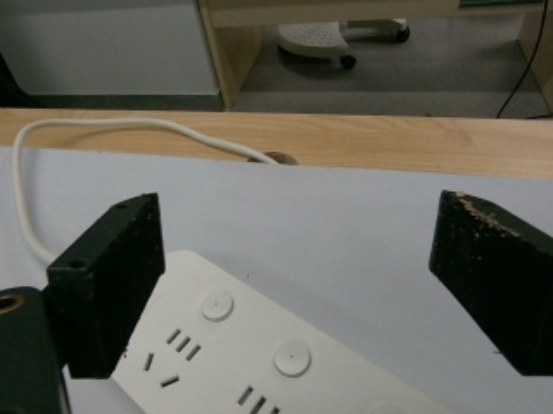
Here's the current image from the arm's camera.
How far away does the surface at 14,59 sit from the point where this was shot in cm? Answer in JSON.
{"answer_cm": 144}
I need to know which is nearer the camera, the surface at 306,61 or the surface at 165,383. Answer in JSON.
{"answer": "surface at 165,383"}
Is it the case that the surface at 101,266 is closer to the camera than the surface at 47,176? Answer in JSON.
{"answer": true}
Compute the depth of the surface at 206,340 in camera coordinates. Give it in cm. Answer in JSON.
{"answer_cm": 16}
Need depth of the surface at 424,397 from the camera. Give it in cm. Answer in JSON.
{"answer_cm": 14}
